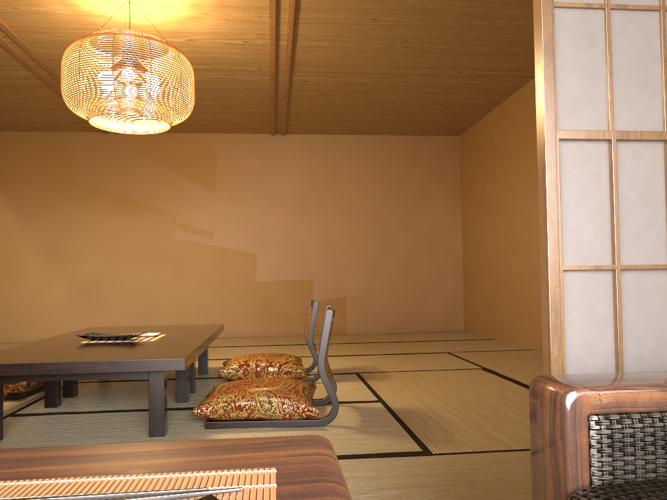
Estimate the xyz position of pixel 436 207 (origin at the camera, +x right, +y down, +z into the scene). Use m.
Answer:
(1.31, -0.69, 7.34)

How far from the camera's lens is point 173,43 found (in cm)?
440

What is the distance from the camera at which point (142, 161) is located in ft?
22.9

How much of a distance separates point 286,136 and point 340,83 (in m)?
1.93

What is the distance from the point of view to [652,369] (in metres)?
2.16

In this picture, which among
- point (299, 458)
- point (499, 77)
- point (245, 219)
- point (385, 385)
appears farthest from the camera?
point (245, 219)

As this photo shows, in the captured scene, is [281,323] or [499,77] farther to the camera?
[281,323]

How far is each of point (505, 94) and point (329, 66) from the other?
194cm

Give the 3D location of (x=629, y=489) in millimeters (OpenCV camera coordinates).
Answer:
(390, 300, 762)

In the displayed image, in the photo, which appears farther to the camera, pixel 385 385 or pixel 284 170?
pixel 284 170

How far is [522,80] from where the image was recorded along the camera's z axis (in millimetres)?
5341

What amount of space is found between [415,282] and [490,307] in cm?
113

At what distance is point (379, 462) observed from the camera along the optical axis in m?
2.16

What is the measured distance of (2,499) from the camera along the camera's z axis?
0.48 m

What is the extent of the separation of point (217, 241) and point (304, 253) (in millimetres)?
1065

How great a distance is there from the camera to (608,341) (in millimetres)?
2168

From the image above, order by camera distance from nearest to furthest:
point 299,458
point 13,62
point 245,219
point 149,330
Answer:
1. point 299,458
2. point 149,330
3. point 13,62
4. point 245,219

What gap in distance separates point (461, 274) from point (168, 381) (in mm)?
4408

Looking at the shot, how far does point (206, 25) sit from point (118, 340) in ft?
7.53

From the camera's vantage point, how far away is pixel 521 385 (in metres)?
3.62

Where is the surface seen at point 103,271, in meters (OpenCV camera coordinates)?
(-2.74, 0.12, 6.89)

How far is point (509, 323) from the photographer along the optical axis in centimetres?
592

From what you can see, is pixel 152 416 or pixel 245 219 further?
pixel 245 219
